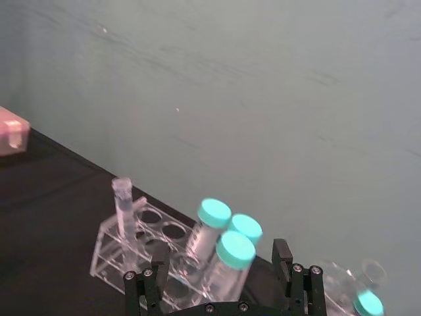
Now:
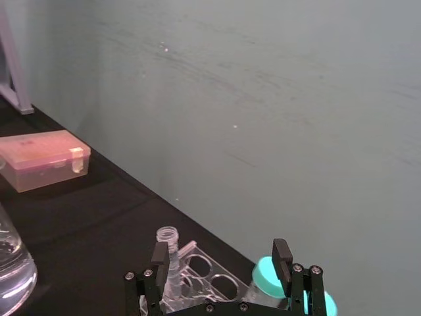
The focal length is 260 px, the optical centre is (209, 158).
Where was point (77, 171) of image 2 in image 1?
[15, 146]
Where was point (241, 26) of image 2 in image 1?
[181, 11]
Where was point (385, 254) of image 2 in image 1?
[305, 215]
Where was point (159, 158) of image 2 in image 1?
[100, 142]
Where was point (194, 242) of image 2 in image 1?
[145, 199]
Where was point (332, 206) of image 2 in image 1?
[264, 178]
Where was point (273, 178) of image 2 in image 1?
[214, 156]
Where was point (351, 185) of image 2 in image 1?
[279, 159]
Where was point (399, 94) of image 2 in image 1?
[314, 80]
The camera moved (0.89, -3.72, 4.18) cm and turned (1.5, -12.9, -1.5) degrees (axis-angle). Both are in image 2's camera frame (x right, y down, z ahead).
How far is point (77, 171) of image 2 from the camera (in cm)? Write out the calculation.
Same point in image 1: (15, 146)
Lens distortion: small
Corrected for the turn = (15, 146) rotated by (-1.5, 12.9, 1.5) degrees = (95, 150)
Shift in y = 150 - 171 = -21 px
Pixels from centre = 150 - 158 = -8 px
Depth = (focal length * move down - pixels from centre * move ahead) / shift = (260 * (-3.72) - (-8) * 4.18) / (-21) = (-967.2 - (-33.44)) / (-21) = -933.76 / (-21) = 44.5 cm
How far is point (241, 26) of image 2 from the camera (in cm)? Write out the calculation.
Same point in image 1: (181, 11)
Lens distortion: small
Corrected for the turn = (181, 11) rotated by (-1.5, 12.9, 1.5) degrees = (244, 20)
Shift in y = 20 - 26 = -6 px, too small to triangulate
Depth ~ 67.3 cm
